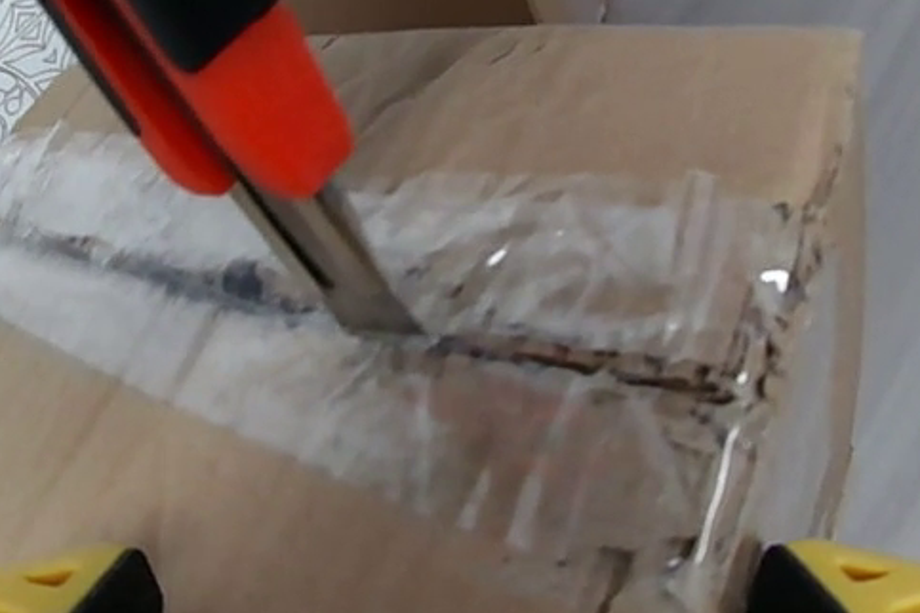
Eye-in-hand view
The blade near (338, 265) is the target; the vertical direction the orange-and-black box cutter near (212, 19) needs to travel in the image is down.
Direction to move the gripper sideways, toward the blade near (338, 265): left.
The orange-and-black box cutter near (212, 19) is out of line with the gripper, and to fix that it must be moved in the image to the right.
